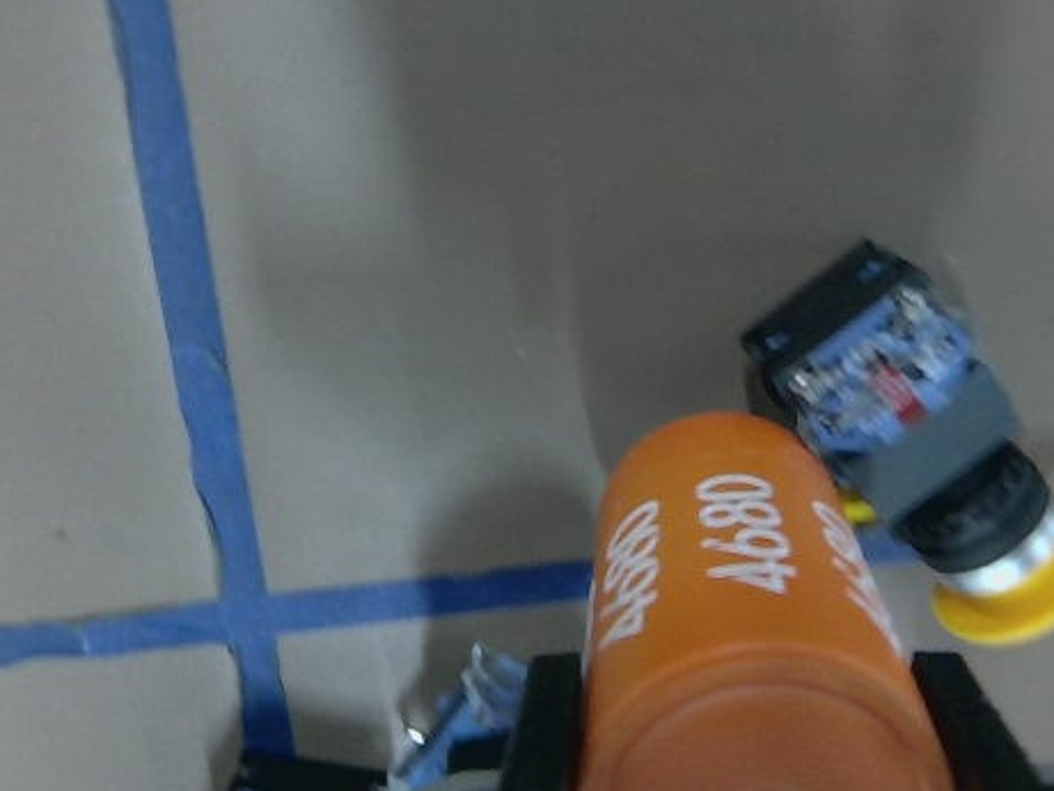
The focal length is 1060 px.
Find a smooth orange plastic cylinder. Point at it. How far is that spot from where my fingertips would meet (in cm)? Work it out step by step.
Where the fingertips would meet: at (744, 713), depth ~ 16.0 cm
Smooth orange plastic cylinder: at (759, 739), depth ~ 12.5 cm
Forward = object depth - fingertip depth = 12.5 - 16.0 = -3.5 cm
Right of the fingertips ~ -0.1 cm
Down from the fingertips ~ -1.0 cm
Total distance = sqrt(forward**2 + right**2 + down**2) = sqrt((-3.5)**2 + (-0.1)**2 + (-1.0)**2) = 3.6 cm
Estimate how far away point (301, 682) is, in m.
0.220
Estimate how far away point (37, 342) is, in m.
0.189
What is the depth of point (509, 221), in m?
0.196
